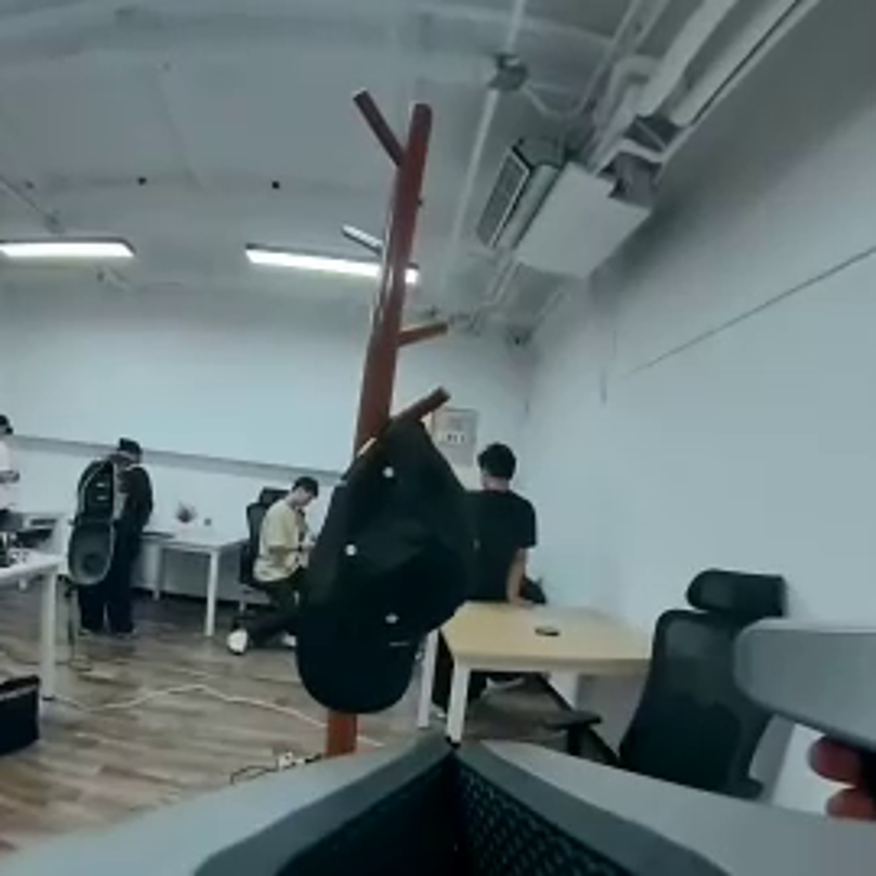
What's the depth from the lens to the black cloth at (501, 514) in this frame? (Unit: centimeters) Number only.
261.1
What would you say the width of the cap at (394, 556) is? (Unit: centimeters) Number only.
13.2
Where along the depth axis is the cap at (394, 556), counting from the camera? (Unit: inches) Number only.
15.4
